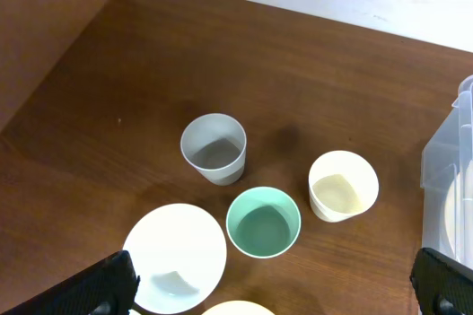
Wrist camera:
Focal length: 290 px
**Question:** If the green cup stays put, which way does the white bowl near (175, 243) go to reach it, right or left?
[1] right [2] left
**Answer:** 1

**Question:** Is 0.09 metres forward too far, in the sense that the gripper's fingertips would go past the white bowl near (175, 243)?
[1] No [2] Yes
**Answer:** 1

